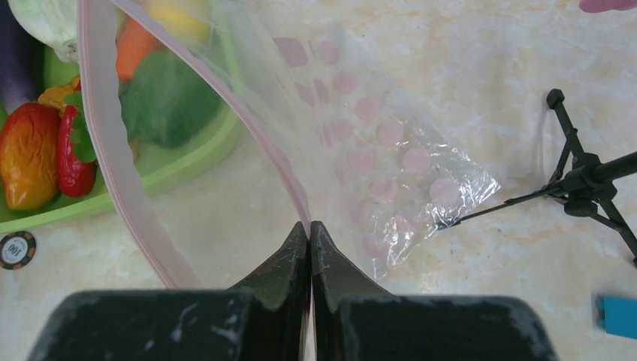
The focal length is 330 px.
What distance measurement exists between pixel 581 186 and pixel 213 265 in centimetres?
33.3

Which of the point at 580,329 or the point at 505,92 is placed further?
the point at 505,92

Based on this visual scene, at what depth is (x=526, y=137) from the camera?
1.121 ft

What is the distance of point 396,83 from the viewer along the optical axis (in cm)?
36.4

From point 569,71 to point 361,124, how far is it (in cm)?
24.1

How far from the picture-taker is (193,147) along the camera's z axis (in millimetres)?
351

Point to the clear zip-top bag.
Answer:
(375, 150)

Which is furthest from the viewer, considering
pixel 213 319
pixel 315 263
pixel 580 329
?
pixel 580 329

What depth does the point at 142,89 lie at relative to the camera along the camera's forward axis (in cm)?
30.5

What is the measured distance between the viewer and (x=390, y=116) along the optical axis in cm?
35.5

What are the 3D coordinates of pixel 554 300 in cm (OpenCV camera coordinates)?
(22.1, 11.0, 30.1)

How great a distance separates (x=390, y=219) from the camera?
0.327 metres

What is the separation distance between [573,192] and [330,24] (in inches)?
12.01

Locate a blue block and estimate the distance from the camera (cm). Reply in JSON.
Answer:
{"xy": [617, 314], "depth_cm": 28.1}

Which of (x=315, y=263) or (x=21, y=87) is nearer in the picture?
(x=315, y=263)

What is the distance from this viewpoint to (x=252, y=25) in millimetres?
392

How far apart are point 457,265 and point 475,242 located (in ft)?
0.099

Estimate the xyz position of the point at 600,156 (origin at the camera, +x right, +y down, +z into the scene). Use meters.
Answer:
(0.293, -0.028, 0.333)

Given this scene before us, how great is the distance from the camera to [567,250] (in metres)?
0.311
